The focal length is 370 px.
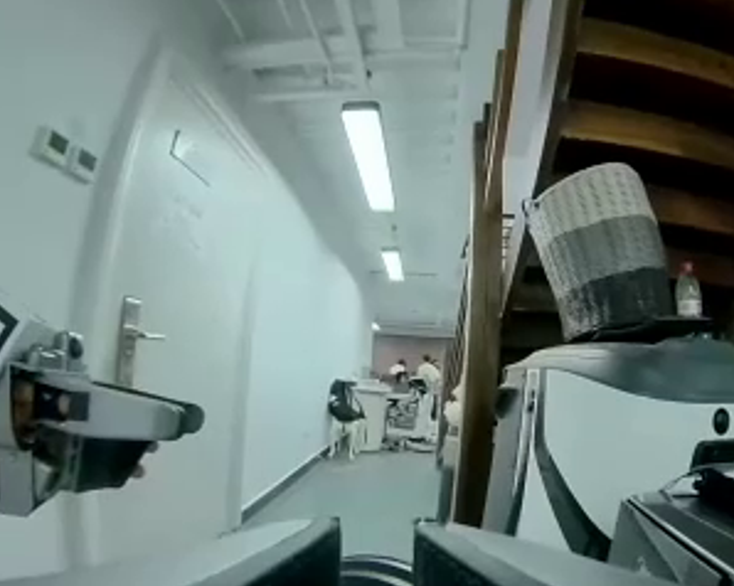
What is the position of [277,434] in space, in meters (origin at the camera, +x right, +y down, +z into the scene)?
(-0.621, 0.959, 2.389)

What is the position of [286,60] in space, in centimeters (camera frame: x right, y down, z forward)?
(-36.7, -107.4, 158.0)

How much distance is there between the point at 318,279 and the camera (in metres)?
3.20

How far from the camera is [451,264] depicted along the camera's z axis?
455.1cm

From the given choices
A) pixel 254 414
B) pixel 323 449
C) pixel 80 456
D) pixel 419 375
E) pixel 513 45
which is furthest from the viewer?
pixel 419 375

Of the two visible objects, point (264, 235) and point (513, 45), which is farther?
point (264, 235)

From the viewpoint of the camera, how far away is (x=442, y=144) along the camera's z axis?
97.86 inches

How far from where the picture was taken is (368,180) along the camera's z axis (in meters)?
2.48

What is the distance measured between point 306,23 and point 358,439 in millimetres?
3634

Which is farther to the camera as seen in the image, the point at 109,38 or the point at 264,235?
the point at 264,235

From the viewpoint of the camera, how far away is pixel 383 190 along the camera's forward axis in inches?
102.55

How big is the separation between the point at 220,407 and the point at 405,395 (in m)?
2.53

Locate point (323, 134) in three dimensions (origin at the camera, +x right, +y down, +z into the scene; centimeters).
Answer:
(-29.8, -109.9, 249.8)

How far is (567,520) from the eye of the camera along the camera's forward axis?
2.028 feet

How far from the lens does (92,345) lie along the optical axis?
99.0 cm

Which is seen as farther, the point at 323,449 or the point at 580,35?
the point at 323,449

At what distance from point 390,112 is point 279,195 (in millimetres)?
868

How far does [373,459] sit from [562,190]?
3389 millimetres

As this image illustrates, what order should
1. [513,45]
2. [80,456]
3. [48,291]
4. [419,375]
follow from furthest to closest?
[419,375], [513,45], [48,291], [80,456]

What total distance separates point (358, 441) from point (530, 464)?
3.27 meters

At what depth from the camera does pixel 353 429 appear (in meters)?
3.71

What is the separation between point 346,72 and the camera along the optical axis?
177.0 cm

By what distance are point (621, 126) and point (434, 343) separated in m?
3.18
